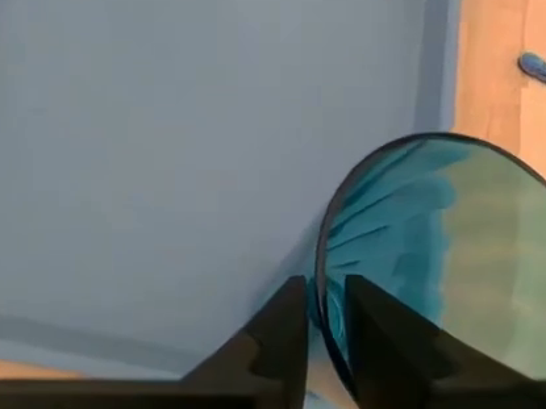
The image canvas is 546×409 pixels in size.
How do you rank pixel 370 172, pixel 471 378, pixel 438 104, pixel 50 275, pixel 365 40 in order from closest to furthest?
pixel 471 378 < pixel 370 172 < pixel 50 275 < pixel 438 104 < pixel 365 40

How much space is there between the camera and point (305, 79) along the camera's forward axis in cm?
30.6

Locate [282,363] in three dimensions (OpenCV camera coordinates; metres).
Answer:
(0.001, 0.024, 0.062)

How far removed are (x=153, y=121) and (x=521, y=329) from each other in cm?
24.2

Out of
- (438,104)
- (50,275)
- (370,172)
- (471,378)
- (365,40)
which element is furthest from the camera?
(365,40)

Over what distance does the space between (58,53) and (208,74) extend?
0.339ft

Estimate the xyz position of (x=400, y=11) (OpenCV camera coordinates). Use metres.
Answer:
(0.100, -0.151, 0.334)

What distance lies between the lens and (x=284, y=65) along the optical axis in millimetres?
309

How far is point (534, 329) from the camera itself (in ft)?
0.402

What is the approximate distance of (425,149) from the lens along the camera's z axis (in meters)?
0.123

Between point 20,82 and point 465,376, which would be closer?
point 465,376

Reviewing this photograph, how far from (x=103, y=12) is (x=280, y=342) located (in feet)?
1.036

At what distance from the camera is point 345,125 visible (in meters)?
0.297

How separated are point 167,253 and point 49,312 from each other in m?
0.074

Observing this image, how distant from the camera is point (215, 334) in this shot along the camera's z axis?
0.807 ft

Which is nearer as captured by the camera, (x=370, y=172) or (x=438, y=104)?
(x=370, y=172)

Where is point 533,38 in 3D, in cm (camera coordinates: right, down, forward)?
(20.9, -13.3, 33.9)

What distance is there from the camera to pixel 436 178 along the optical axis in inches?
5.22

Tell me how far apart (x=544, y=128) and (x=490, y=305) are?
24.0 centimetres

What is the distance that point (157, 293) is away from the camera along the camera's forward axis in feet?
0.824

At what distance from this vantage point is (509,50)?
33.3 cm

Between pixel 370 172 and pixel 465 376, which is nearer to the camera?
pixel 465 376

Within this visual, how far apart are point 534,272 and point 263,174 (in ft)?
0.595
